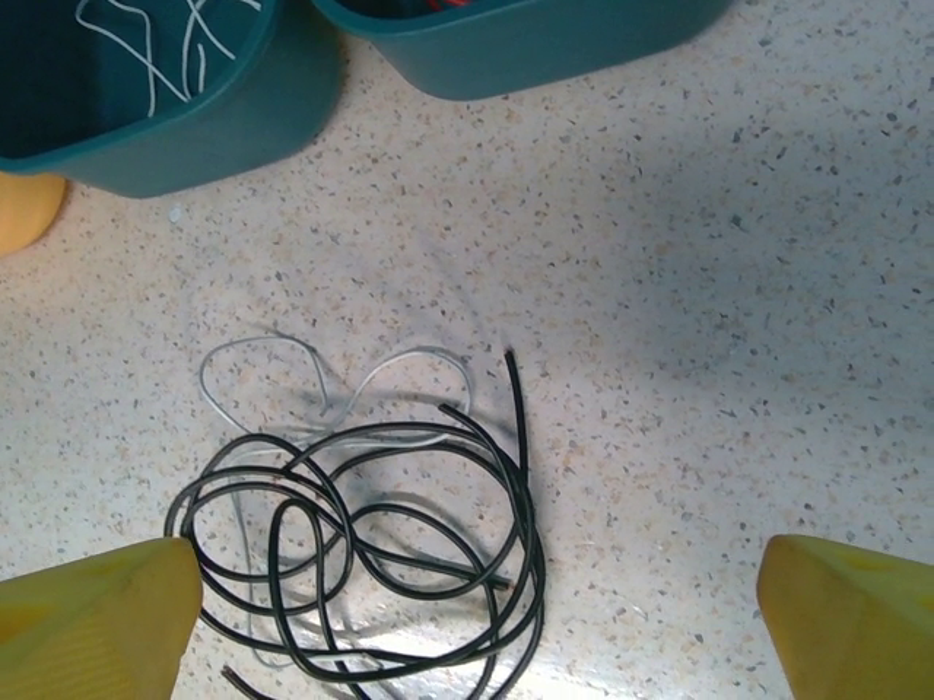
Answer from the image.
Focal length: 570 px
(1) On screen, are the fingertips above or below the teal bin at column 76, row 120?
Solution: below
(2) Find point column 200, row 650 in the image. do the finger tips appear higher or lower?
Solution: higher
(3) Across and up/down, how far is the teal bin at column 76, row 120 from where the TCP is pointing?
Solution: left 199 millimeters, up 53 millimeters
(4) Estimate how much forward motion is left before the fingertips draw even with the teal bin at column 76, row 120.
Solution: 236 millimeters
